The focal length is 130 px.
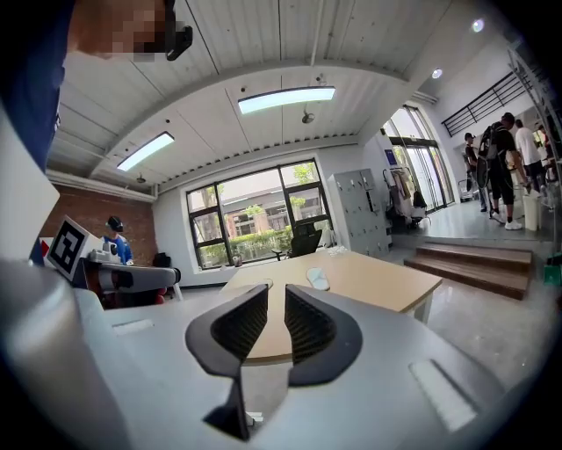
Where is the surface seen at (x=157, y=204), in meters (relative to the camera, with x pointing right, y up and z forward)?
(-3.228, 0.392, 2.774)

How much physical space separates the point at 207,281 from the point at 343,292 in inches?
122.26

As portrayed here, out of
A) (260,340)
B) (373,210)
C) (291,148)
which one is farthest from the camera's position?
(291,148)

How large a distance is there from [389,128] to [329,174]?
286.1 centimetres

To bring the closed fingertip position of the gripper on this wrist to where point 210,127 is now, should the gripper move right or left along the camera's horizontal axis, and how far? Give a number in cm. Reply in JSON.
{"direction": "left", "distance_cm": 105.8}

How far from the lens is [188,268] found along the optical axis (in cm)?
267.1

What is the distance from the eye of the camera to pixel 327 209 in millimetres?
2876

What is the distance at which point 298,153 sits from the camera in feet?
8.973

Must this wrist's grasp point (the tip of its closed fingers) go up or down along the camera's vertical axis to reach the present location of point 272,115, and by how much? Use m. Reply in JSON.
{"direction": "up", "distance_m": 1.686}

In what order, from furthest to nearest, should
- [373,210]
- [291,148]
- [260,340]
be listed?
[291,148] > [373,210] > [260,340]

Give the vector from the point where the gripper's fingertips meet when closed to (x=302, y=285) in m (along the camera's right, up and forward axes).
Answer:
(0.125, -0.281, 0.517)

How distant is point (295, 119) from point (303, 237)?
1986mm

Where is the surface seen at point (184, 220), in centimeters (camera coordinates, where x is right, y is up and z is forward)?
(-227.3, -2.5, 280.0)

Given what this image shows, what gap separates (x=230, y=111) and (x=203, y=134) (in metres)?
0.618

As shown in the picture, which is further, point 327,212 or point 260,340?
point 327,212

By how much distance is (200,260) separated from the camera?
2952 mm

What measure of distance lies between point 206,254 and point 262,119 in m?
3.132

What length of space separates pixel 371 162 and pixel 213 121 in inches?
132.22

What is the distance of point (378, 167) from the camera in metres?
2.651

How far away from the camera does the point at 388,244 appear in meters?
2.413

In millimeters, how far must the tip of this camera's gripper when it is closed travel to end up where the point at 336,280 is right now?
593

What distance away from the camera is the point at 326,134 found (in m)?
2.523

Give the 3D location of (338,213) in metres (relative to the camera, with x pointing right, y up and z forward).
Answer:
(1.153, 0.118, 2.445)

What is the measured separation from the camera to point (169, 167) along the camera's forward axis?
7.348 feet

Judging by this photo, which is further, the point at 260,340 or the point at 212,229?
the point at 212,229

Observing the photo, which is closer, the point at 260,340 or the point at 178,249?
the point at 260,340

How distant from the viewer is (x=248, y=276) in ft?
3.077
